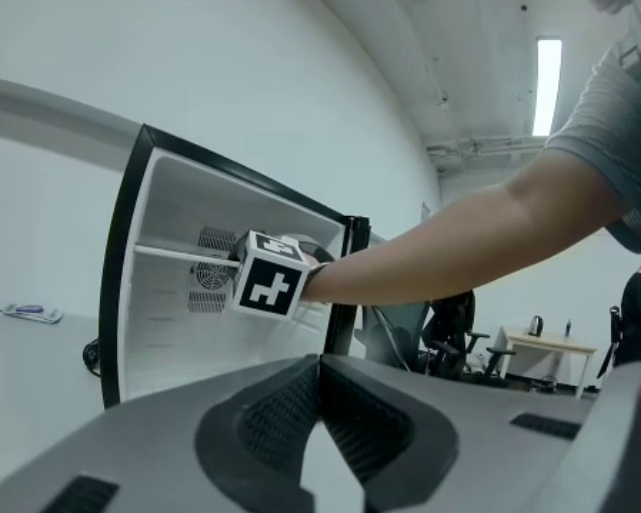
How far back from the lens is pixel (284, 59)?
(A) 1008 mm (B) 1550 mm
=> (A)
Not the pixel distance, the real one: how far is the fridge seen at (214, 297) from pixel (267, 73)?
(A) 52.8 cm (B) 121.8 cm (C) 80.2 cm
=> (B)
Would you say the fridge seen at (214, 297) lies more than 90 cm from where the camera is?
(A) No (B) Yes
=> (A)
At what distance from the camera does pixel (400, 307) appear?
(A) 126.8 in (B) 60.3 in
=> (B)
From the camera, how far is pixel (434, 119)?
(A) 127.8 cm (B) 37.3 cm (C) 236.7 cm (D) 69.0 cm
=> (C)
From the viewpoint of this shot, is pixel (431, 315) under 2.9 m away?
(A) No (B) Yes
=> (B)
